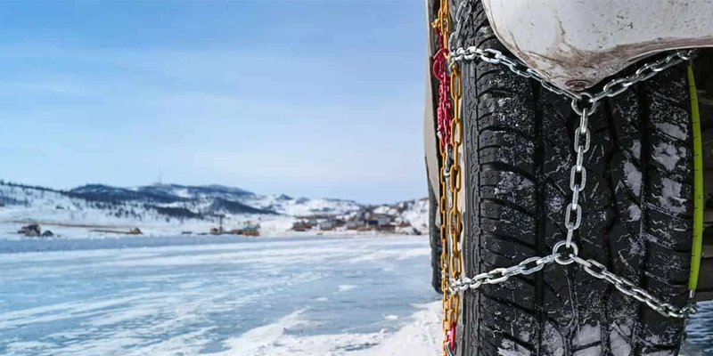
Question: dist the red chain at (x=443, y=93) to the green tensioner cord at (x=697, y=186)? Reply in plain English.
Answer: The straight-line distance between the red chain at (x=443, y=93) and the green tensioner cord at (x=697, y=186) is 28.2 cm.

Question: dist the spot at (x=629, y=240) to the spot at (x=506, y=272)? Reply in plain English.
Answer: The straight-line distance between the spot at (x=629, y=240) and the spot at (x=506, y=272) is 11.1 cm.

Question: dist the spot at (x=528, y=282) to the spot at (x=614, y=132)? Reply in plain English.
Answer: The straight-line distance between the spot at (x=528, y=282) and the spot at (x=614, y=132) is 15.3 cm.

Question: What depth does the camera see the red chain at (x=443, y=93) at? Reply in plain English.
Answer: From the lens, the red chain at (x=443, y=93) is about 81.1 cm away.

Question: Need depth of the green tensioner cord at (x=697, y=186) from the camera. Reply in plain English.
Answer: In camera coordinates, the green tensioner cord at (x=697, y=186) has a depth of 65.0 cm.

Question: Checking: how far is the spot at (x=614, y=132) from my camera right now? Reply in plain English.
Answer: Along the camera's viewing axis, the spot at (x=614, y=132) is 64.1 cm out.

